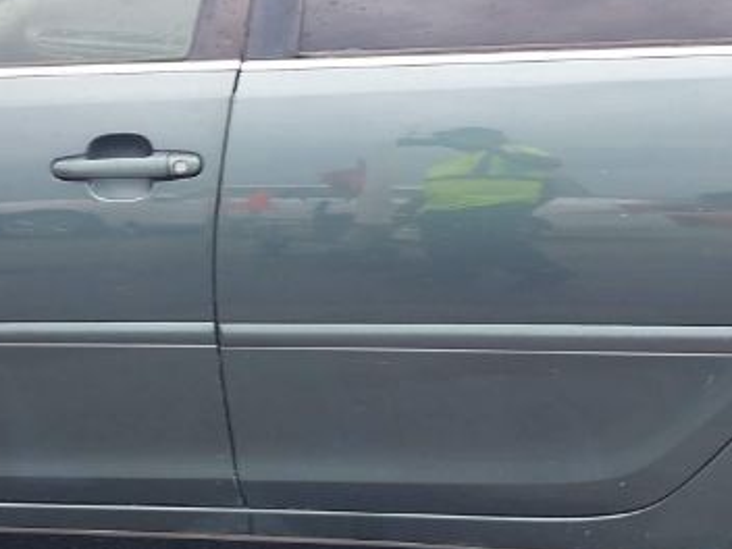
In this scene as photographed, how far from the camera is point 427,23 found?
2.51 meters

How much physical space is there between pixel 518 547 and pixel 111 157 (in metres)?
0.99

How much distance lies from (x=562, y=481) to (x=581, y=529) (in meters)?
0.11

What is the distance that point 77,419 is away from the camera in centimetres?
263

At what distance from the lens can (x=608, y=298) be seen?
2.45 m

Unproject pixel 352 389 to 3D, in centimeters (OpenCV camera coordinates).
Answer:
(-2, 19, 255)

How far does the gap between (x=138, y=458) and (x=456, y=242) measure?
694 millimetres

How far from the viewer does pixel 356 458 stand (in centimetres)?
262

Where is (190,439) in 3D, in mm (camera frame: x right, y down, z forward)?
(-304, 285, 2629)

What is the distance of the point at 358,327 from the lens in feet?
8.20

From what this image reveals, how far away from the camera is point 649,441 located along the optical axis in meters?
2.57

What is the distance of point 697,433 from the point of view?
8.37 feet

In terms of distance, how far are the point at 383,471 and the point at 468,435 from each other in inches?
6.5

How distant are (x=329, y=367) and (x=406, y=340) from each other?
0.14 m

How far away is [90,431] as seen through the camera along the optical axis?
2640mm

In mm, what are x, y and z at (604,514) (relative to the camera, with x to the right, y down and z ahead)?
(404, 408, 2646)

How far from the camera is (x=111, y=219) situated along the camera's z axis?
2478 millimetres

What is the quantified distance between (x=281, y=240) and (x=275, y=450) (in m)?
0.39
